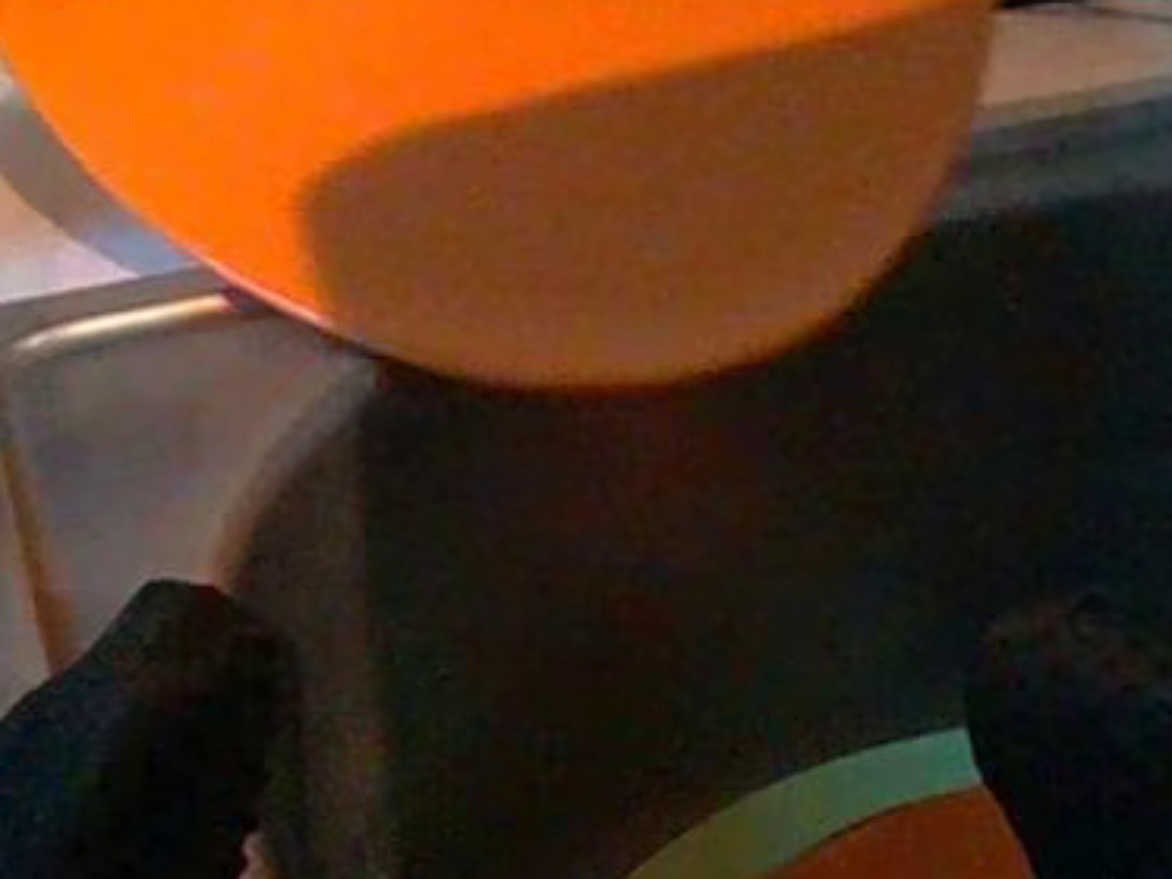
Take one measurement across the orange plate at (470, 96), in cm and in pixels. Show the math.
True size: about 19.2 cm
Opposite edges: (33, 96), (975, 96)
Size in pixels = 975 - 33 = 942 px
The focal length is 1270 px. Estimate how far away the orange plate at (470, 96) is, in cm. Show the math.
Depth = focal length * true size / size in pixels = 1270 * 19.2 / 942 = 25.9 cm
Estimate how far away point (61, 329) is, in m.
0.234
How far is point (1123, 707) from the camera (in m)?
0.082
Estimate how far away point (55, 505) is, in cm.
19.6
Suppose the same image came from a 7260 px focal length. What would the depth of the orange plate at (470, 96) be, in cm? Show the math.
Depth = focal length * true size / size in pixels = 7260 * 19.2 / 942 = 148.0 cm
